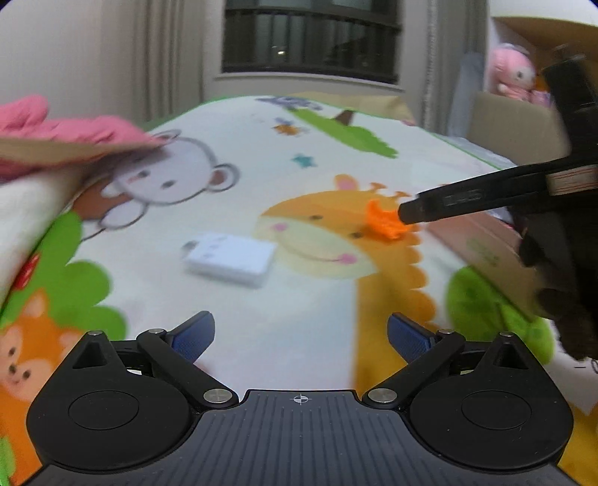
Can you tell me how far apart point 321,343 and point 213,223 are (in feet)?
0.648

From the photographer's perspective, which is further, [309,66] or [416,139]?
[309,66]

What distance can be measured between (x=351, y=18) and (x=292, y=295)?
7.575ft

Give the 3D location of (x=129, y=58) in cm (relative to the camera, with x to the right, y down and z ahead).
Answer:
(-110.8, -121.5, 124.5)

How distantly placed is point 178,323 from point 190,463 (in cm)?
18.2

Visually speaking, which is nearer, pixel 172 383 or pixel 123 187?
pixel 172 383

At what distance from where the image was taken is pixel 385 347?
0.194 meters

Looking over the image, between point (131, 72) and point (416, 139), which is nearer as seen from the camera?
point (416, 139)

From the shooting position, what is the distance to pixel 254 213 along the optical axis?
35.6 centimetres

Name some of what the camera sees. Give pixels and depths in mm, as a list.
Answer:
- white rectangular adapter (231,258): 249 mm
- box wall (490,254): 263 mm

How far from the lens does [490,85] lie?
1156 mm

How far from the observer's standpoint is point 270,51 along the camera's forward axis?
5.546 feet

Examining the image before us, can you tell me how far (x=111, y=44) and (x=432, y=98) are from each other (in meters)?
2.257

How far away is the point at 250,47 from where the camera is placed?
1.633 metres

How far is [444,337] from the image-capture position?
0.292 feet

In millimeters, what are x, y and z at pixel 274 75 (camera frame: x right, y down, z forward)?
(-188, -1230, 1740)

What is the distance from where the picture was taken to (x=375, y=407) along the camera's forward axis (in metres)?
0.057

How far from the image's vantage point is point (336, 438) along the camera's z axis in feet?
0.154
